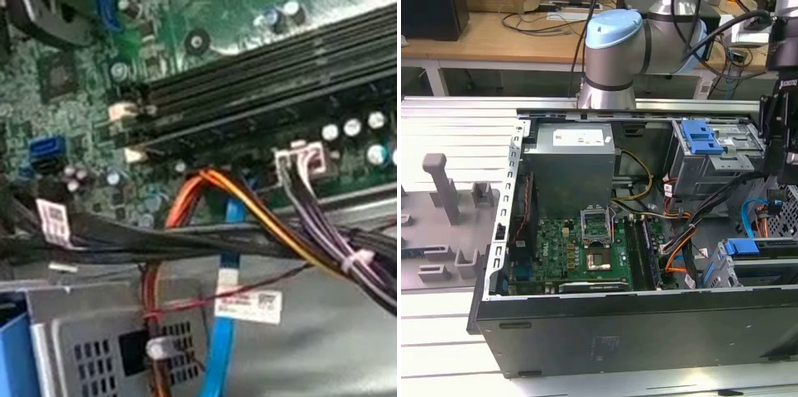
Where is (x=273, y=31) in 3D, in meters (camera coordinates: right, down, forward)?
(0.030, -0.069, 0.342)

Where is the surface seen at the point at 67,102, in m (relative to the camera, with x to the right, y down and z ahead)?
(-0.064, -0.046, 0.375)

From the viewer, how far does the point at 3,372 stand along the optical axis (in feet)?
0.710

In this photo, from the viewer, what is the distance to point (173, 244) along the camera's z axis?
28.4 cm

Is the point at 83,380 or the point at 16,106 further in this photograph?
the point at 16,106

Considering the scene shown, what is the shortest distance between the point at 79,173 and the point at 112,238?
0.080 m

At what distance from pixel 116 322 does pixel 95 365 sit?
24 millimetres

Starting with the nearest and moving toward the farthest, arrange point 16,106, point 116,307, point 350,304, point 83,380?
1. point 83,380
2. point 116,307
3. point 350,304
4. point 16,106

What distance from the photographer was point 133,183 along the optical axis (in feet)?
1.178

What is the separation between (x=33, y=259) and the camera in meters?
0.373

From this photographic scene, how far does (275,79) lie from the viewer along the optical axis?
0.332 m

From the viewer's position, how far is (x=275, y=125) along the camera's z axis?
1.069 feet

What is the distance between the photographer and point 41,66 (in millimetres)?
381

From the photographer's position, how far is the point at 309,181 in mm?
320

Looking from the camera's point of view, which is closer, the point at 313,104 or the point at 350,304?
the point at 313,104

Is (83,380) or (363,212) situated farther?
(363,212)

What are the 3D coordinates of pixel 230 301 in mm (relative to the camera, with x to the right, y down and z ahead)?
(12, 39, 290)

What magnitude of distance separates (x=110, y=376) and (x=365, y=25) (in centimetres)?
17.0

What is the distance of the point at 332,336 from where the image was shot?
34.1cm

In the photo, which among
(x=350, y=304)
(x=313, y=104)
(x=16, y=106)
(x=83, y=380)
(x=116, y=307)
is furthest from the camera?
(x=16, y=106)

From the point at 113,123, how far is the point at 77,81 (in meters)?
0.028

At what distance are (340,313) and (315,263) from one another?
7.5 centimetres

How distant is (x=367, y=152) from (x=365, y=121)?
12mm
